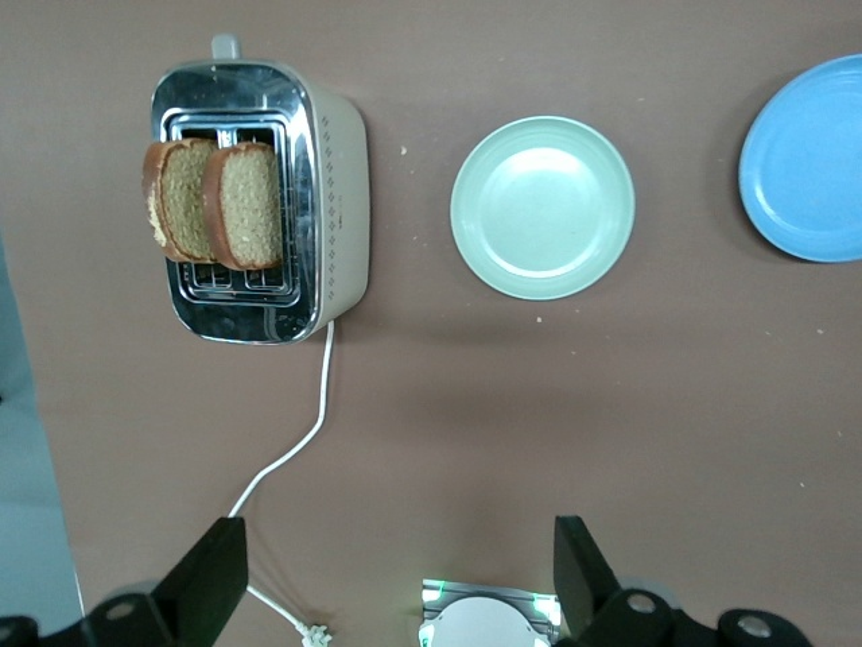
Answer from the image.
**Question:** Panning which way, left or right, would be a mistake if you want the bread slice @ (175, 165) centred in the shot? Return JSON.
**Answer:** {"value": "right"}

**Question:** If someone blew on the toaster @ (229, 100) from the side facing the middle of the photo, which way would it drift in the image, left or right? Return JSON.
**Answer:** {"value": "left"}

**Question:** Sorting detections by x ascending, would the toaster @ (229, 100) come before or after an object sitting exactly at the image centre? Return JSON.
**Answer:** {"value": "before"}

